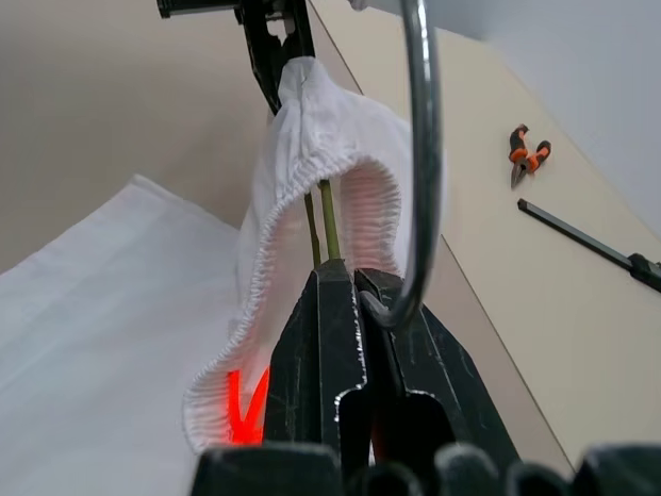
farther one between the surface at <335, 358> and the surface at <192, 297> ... surface at <192, 297>
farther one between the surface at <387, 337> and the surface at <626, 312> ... surface at <626, 312>
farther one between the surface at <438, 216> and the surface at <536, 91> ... surface at <536, 91>
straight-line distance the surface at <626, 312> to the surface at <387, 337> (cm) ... 46.6
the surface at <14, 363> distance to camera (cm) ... 17.8
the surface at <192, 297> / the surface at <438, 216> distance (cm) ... 19.3
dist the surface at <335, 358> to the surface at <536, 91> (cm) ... 78.2
